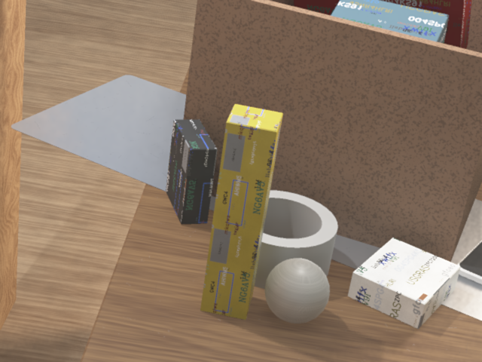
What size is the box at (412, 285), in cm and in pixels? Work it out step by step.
True span ≈ 8.2 cm
Opposite edges: (364, 263), (444, 300)
Span in pixels = √((444 − 364)² + (300 − 263)²) = 88 px
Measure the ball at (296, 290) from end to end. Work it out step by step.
True span ≈ 5.5 cm
Opposite edges: (282, 319), (311, 262)
Span in pixels = √((311 − 282)² + (319 − 262)²) = 64 px
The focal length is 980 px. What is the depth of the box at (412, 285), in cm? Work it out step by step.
Depth = focal length × true span / span in pixels = 980 × 8.2 / 88 = 91.3 cm
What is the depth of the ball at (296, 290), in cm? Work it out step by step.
Depth = focal length × true span / span in pixels = 980 × 5.5 / 64 = 84.2 cm
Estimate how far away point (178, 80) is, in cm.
305.8
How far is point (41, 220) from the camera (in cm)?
222.1
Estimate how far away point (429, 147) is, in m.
0.94
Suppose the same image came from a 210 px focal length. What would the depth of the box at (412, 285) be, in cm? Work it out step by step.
Depth = focal length × true span / span in pixels = 210 × 8.2 / 88 = 19.6 cm
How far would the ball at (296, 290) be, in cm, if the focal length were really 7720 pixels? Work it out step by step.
Depth = focal length × true span / span in pixels = 7720 × 5.5 / 64 = 663.4 cm
